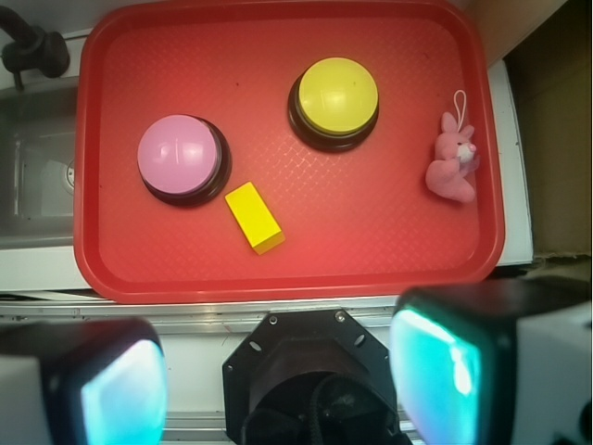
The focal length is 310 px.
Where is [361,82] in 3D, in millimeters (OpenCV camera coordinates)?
(70, -125, 261)

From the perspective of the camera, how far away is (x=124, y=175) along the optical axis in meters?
0.29

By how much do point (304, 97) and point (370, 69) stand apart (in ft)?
0.30

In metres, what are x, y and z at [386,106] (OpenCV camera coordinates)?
(0.105, -0.120, 0.300)

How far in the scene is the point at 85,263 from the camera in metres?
0.27

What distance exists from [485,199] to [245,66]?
270 mm

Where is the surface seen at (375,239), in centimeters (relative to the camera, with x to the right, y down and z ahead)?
(9.0, 1.2, 29.1)

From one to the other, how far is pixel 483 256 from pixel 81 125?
0.40 meters

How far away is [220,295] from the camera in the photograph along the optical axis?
277 mm

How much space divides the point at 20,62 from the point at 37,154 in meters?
0.10

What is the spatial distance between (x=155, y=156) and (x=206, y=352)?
0.18 metres

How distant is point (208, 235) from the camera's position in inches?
11.32

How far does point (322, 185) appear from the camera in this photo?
0.29 meters

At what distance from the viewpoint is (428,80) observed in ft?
0.99

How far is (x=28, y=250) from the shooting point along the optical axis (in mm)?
285

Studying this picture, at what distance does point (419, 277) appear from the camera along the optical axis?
0.28 meters

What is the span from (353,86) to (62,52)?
29.8 cm

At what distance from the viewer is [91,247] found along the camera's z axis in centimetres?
27.9
